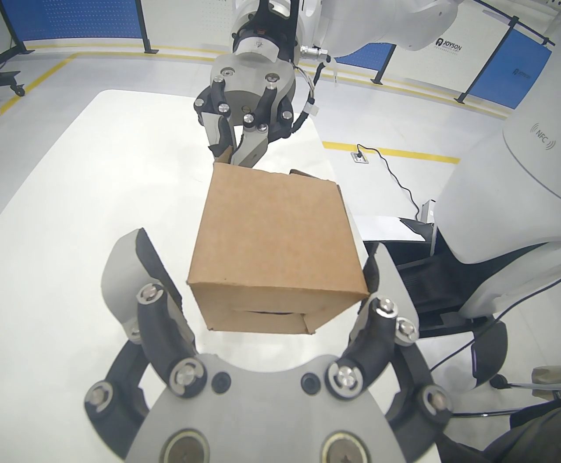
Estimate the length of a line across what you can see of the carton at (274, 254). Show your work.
Real size ≈ 7.4 cm
Endpoints: (195, 244), (361, 266)
Apparent size = √((361 − 195)² + (266 − 244)²) = 167 px
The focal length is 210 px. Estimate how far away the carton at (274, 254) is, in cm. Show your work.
Depth = focal length × real size ÷ apparent size = 210 × 7.4 ÷ 167 = 9.3 cm
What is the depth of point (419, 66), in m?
2.689
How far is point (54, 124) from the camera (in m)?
1.369
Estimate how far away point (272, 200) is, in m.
0.110
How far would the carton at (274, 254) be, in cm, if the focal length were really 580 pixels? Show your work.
Depth = focal length × real size ÷ apparent size = 580 × 7.4 ÷ 167 = 25.7 cm
